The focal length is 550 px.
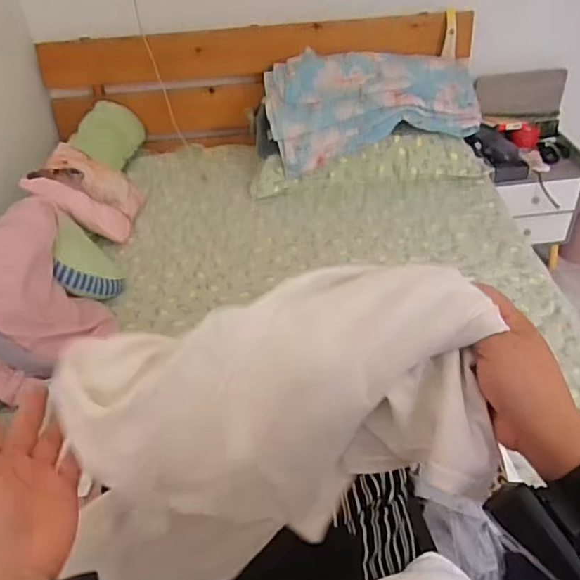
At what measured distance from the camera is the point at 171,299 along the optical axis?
1361 mm

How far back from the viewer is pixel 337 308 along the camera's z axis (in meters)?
0.39

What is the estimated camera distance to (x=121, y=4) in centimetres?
209.1

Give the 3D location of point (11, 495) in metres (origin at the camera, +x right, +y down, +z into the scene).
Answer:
(-0.179, 0.132, 0.353)

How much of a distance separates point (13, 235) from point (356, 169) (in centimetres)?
101.1

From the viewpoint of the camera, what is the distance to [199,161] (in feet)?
6.51

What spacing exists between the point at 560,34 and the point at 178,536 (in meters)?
2.19

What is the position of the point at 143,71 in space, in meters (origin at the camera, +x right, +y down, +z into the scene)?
(-0.497, -0.739, 1.896)

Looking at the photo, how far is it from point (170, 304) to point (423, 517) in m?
0.82

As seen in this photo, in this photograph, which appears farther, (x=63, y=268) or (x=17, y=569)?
(x=63, y=268)

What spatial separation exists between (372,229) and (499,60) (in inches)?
44.83

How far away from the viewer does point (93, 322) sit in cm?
121.9

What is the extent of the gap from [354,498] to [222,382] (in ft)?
0.94

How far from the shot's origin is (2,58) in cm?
175.9

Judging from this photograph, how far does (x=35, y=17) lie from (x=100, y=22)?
0.776 feet

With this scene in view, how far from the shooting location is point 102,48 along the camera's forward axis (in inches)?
74.16

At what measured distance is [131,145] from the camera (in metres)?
1.97

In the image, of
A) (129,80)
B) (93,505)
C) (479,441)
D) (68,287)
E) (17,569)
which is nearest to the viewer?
(17,569)

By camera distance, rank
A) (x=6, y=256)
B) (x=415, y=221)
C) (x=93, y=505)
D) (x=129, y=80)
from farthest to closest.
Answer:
1. (x=129, y=80)
2. (x=415, y=221)
3. (x=6, y=256)
4. (x=93, y=505)

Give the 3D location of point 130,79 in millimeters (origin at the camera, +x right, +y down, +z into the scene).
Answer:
(-552, -727, 1939)

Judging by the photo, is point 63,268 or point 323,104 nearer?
point 63,268

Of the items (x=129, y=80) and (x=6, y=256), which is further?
(x=129, y=80)

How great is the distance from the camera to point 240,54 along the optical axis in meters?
1.92
